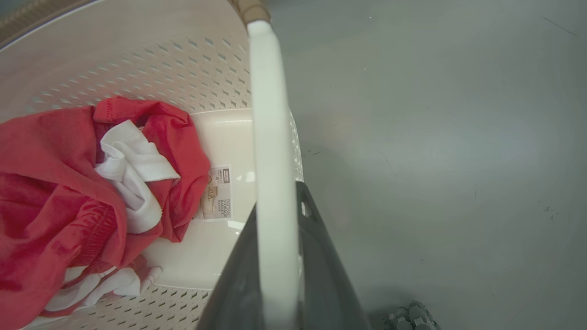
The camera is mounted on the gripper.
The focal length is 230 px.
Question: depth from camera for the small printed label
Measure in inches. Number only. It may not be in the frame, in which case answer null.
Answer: 9.2

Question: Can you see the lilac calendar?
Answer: nope

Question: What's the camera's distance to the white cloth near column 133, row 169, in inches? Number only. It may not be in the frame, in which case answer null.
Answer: 7.5

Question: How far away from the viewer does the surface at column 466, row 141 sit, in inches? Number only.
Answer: 11.7

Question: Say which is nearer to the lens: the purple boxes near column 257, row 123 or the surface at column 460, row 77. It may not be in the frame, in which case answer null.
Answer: null

